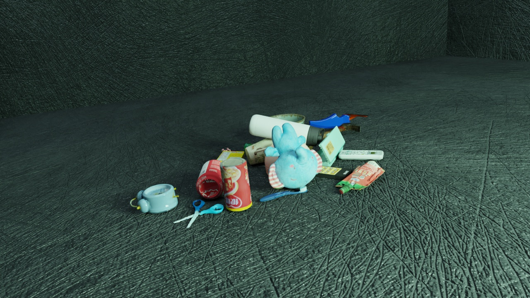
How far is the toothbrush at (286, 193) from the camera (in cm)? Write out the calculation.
Opposite edges: (259, 199), (306, 188)
Actual span across the view ≈ 12.6 cm
Span in the image = √((306 - 259)² + (199 - 188)²) = 48 px
Focal length ≈ 380 px
Distance from the camera = focal length · actual span / span in the image = 380 · 12.6 / 48 = 99.8 cm
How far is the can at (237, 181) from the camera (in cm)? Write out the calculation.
Opposite edges: (232, 157), (239, 211)
Actual span across the view ≈ 13.5 cm
Span in the image = √((239 - 232)² + (211 - 157)²) = 54 px
Distance from the camera = focal length · actual span / span in the image = 380 · 13.5 / 54 = 95.0 cm
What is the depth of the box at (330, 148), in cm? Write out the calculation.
Opposite edges: (342, 136), (322, 165)
Actual span across the view ≈ 11.3 cm
Span in the image = √((342 - 322)² + (165 - 136)²) = 35 px
Distance from the camera = focal length · actual span / span in the image = 380 · 11.3 / 35 = 122.7 cm
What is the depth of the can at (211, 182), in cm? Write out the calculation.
Opposite edges: (210, 160), (210, 199)
Actual span across the view ≈ 11.1 cm
Span in the image = 199 - 160 = 39 px
Distance from the camera = focal length · actual span / span in the image = 380 · 11.1 / 39 = 108.2 cm
